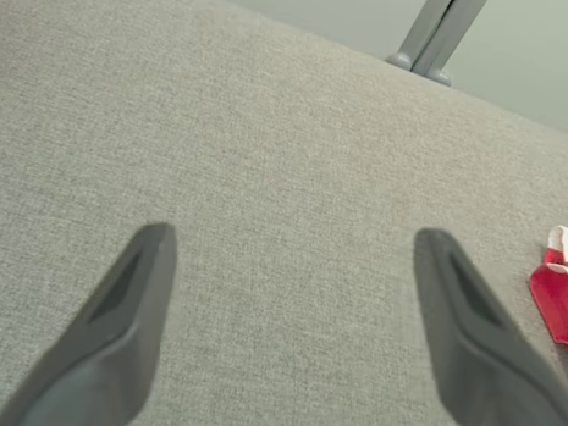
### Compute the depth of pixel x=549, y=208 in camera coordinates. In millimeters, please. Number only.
411

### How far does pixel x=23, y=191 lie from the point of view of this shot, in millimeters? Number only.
254

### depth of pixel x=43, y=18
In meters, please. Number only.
0.347

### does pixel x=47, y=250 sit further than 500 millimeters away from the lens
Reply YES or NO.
NO

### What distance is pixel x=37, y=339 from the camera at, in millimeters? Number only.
214

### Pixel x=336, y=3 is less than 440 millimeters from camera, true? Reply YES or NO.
NO

